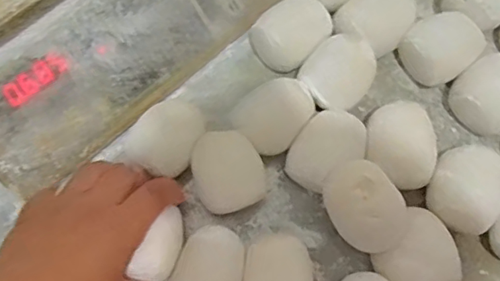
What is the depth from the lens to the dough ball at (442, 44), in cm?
42.0
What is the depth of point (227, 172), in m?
0.379
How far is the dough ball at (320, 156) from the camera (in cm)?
40.2
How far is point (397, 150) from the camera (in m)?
0.384
